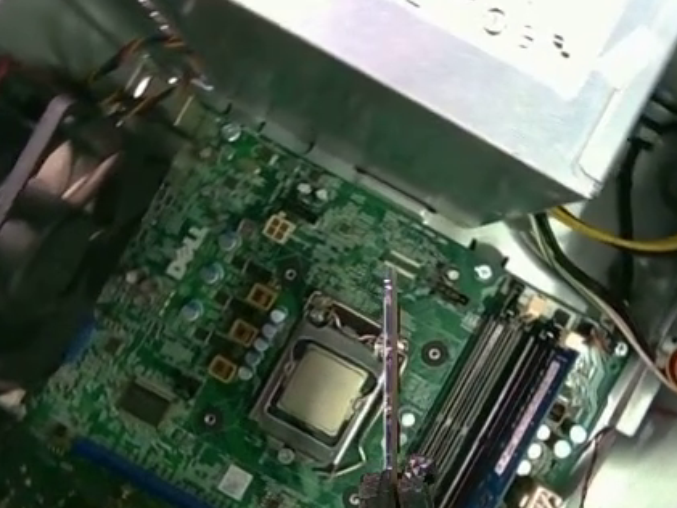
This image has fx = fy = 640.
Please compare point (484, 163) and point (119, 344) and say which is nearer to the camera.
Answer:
point (484, 163)
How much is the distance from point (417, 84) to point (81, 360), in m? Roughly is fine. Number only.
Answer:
0.21
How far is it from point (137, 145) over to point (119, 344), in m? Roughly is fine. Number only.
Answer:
0.11
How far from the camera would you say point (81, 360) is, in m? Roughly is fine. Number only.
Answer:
0.29
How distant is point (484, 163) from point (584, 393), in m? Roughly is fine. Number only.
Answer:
0.17
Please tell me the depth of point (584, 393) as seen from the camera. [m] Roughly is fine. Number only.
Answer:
0.29
